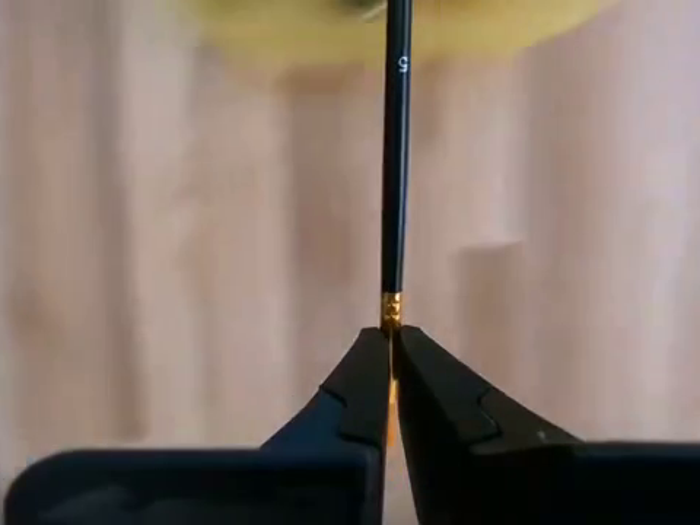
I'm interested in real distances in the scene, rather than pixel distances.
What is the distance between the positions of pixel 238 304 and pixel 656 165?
0.25 metres

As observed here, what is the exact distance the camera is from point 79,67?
0.25 m

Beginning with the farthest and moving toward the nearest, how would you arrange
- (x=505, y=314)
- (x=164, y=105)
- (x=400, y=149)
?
(x=505, y=314) → (x=164, y=105) → (x=400, y=149)

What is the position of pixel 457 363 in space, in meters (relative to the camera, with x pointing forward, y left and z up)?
(0.083, -0.019, -0.018)

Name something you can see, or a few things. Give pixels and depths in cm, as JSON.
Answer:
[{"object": "yellow tray", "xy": [311, 29], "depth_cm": 25.4}, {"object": "black paintbrush", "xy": [395, 161], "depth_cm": 10.1}]

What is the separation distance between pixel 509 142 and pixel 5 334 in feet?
1.01

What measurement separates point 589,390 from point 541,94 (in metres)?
0.18

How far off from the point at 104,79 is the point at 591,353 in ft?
1.05

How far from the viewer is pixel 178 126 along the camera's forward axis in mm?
258

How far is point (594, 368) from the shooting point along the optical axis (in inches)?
11.12

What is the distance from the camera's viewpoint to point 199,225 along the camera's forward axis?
26.5 cm

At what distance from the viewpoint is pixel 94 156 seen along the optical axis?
258 millimetres

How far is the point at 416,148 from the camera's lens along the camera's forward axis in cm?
26.4

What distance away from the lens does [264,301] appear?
271 millimetres

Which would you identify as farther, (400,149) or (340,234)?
(340,234)

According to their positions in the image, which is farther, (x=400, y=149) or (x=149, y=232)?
(x=149, y=232)

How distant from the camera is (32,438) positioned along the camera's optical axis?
0.905 ft

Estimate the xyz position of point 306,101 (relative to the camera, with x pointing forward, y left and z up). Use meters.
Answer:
(0.259, 0.024, 0.089)
